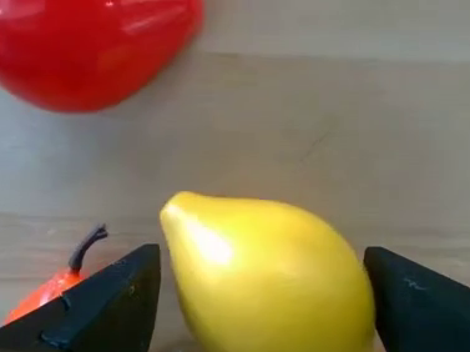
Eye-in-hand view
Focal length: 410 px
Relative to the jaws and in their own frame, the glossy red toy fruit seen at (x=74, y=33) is 4.1 centimeters left, 5.9 centimeters up and 0.6 centimeters back.
